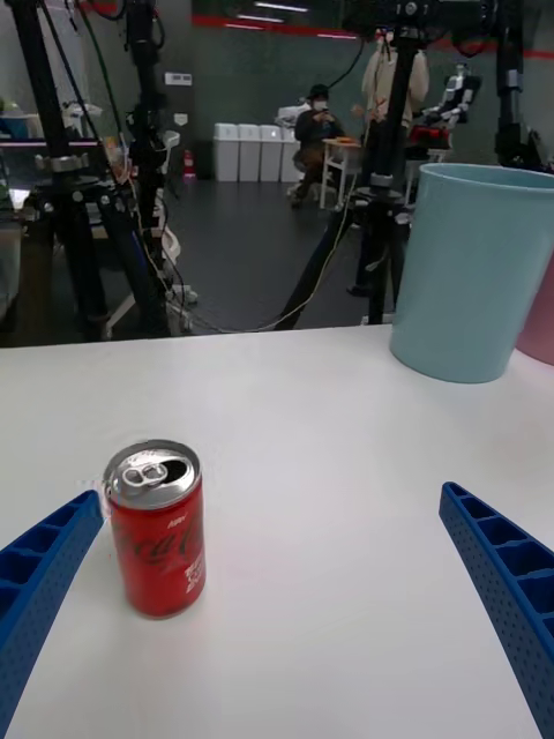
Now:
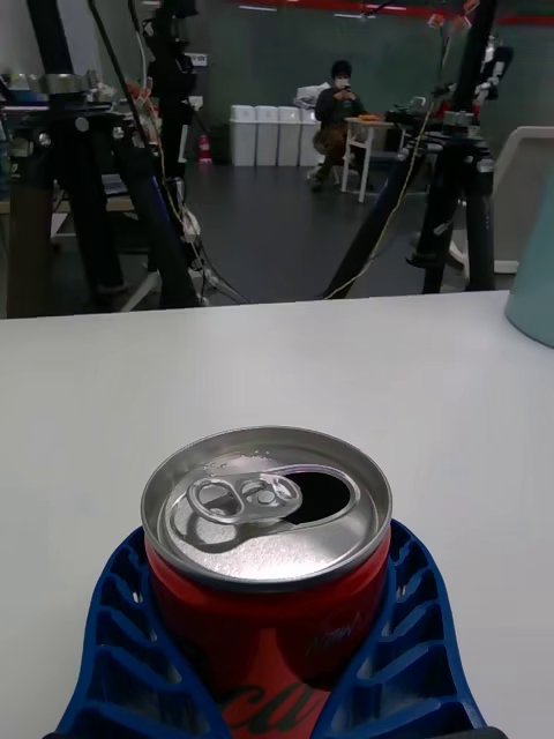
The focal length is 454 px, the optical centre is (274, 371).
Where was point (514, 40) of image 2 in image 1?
[484, 70]
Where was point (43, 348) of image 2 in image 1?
[51, 369]
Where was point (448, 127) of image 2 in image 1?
[373, 186]
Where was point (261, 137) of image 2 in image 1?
[243, 154]
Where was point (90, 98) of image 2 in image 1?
[83, 173]
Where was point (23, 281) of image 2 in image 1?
[29, 314]
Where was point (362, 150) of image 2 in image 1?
[339, 170]
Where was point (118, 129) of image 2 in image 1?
[105, 197]
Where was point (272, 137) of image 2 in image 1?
[255, 154]
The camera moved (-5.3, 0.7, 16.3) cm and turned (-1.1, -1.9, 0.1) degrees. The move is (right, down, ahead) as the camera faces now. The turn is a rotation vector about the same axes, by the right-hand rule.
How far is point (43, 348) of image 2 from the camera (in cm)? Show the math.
Same point in image 1: (51, 369)
Lens distortion: small
With the camera's turn undone = (51, 369) rotated by (1.1, 1.9, -0.1) degrees = (69, 361)
Shift in x = 69 - 43 = 26 px
Pixels from centre = 69 - 274 = -205 px
Depth = (focal length * move right - pixels from centre * move ahead) / shift = (454 * (-5.3) - (-205) * 16.3) / 26 = (-2406.2 - (-3341.5)) / 26 = 935.3 / 26 = 36.0 cm
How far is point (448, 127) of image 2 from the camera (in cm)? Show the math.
Same point in image 1: (373, 186)
Lens distortion: small
With the camera's turn undone = (373, 186) rotated by (1.1, 1.9, -0.1) degrees = (389, 174)
Shift in x = 389 - 448 = -59 px
Pixels from centre = 389 - 274 = 115 px
Depth = (focal length * move right - pixels from centre * move ahead) / shift = (454 * (-5.3) - 115 * 16.3) / (-59) = (-2406.2 - 1874.5) / (-59) = -4280.7 / (-59) = 72.6 cm
